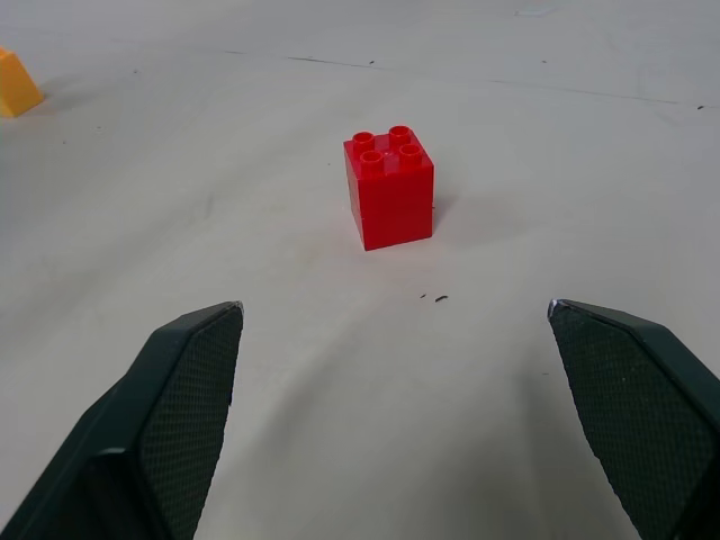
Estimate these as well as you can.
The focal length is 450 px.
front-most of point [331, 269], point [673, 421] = point [673, 421]
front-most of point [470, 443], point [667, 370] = point [667, 370]
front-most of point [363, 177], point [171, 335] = point [171, 335]
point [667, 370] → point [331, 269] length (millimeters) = 124
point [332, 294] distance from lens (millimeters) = 167
